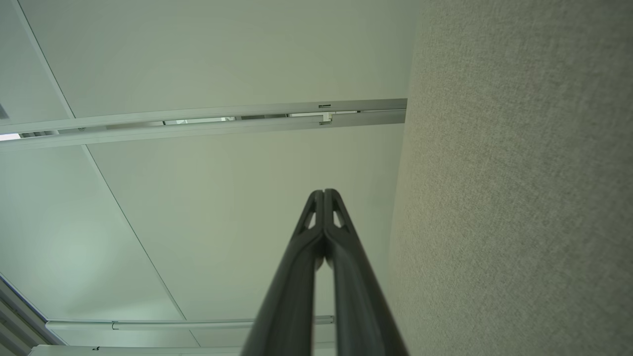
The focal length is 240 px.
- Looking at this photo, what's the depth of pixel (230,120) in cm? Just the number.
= 62.2
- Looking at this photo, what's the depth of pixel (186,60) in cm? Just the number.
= 55.2
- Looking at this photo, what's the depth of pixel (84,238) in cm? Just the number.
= 77.0
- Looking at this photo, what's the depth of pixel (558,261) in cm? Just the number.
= 13.0
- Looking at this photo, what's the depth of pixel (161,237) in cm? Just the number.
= 78.4
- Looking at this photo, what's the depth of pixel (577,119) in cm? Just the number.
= 11.4
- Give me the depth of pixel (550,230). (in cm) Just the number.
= 13.4
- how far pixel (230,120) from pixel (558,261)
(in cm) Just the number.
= 63.5
